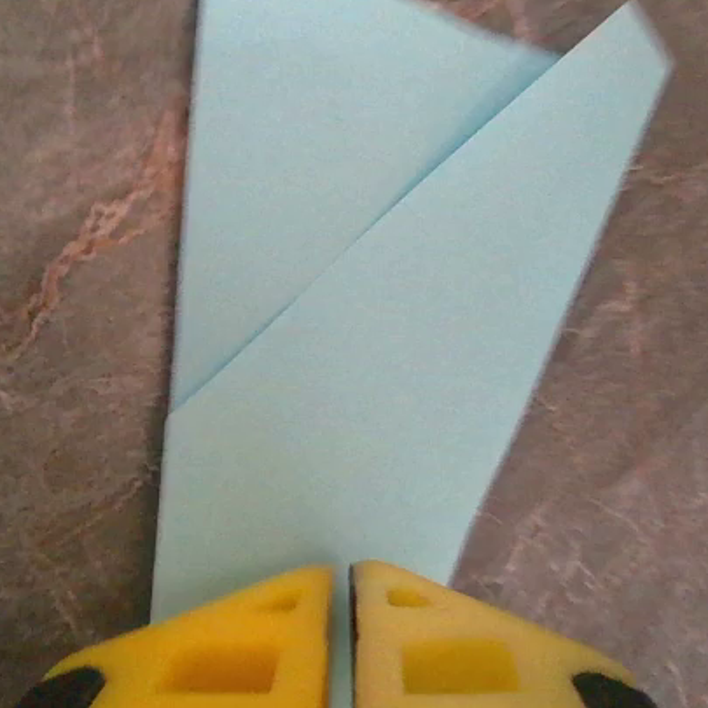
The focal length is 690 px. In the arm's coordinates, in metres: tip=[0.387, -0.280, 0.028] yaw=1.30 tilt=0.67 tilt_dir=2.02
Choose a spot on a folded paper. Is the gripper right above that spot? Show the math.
Folded paper: pixel (378, 360)
Where the gripper would land: (312, 580)
Error right in the image ≈ 0.006 m
Error up in the image ≈ 0.033 m
Image right, in the arm's axes = (cos(yaw), sin(yaw)) = (cos(1.30), sin(1.30)) = (0.267, 0.964)
Image up, in the arm's axes = (-sin(yaw), cos(yaw)) = (-0.964, 0.267)
Move = error right * image right + error up * image up = 0.006 * (0.267, 0.964) + 0.033 * (-0.964, 0.267) = (-0.030, 0.015) m
Goal = tip + move = (0.387, -0.280) + (-0.030, 0.015) = (0.357, -0.265) m
Length of the move = sqrt((-0.030)^2 + 0.015^2) = 0.034 m
Lined up (within 0.02 m)? 0.034 >= 0.02, so no
